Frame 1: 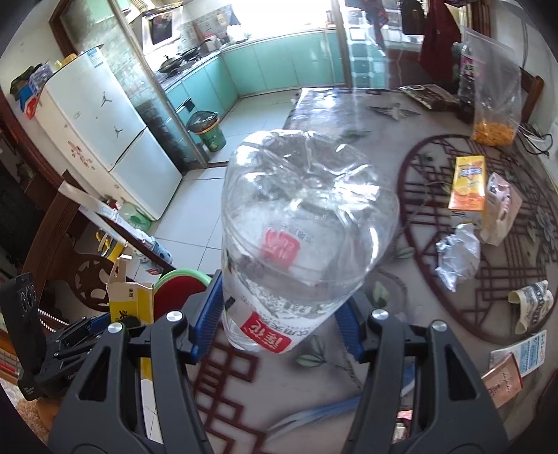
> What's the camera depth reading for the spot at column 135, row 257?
Approx. 142.6 cm.
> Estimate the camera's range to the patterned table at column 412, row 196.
Approx. 28.3 cm.
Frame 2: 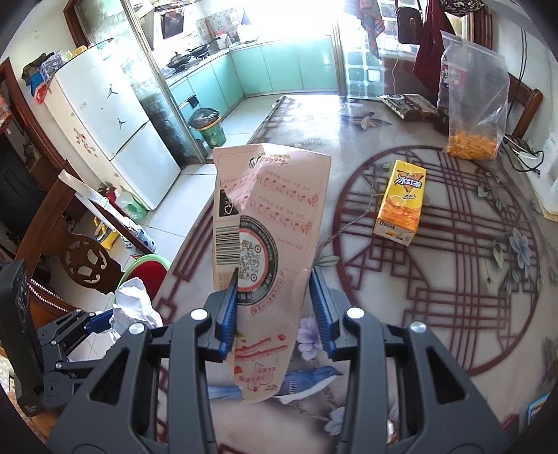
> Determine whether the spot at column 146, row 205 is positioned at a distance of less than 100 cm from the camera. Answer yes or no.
No.
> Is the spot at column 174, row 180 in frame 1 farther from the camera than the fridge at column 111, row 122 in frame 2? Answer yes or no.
Yes.
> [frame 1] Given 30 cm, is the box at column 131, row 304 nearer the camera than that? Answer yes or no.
Yes.
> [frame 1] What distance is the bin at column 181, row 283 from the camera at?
Approx. 42.0 cm.
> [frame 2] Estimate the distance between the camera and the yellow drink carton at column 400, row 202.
Approx. 25.8 cm.
